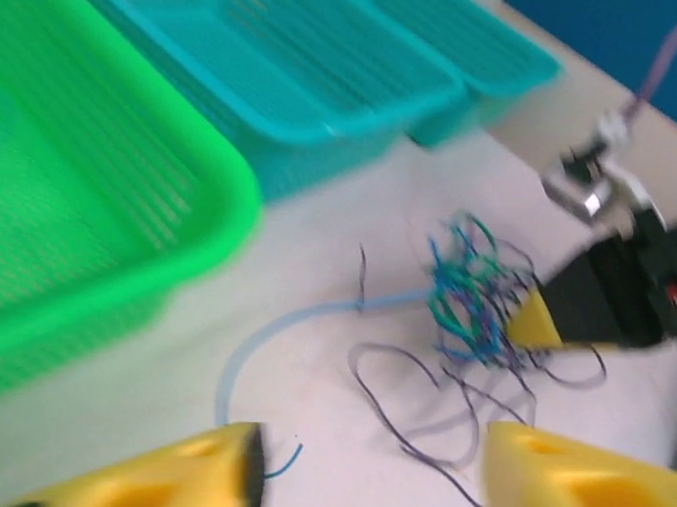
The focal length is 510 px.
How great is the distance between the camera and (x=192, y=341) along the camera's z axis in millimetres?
302

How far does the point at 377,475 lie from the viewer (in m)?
0.28

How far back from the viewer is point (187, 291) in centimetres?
32.5

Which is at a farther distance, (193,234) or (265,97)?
(265,97)

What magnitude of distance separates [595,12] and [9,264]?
2.175 ft

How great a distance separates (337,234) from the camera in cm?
41.5

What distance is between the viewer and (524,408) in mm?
358

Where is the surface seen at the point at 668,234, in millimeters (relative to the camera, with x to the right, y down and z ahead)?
(166, -9, 245)

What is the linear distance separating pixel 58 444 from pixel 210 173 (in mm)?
151

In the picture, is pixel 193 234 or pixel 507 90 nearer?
pixel 193 234

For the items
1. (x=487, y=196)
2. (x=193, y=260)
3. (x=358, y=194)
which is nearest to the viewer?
(x=193, y=260)

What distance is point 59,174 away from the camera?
1.131 feet

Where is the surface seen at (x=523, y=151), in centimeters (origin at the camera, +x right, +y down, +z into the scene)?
(26.5, -14.7, 71.4)

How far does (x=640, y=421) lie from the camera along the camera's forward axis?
39.1 centimetres

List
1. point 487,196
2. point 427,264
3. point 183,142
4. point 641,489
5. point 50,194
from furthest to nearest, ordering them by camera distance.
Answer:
point 487,196 > point 427,264 > point 50,194 > point 183,142 > point 641,489

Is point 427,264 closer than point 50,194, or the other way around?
point 50,194

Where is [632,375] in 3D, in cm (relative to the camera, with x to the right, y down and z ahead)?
(25.9, 10.7, 42.9)

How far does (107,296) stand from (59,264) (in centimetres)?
13.4

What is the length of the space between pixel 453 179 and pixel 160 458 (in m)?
0.51

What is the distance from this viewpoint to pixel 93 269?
0.31 meters

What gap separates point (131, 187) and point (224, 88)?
0.08 metres

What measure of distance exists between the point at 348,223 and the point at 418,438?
0.19m

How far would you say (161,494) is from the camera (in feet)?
0.24
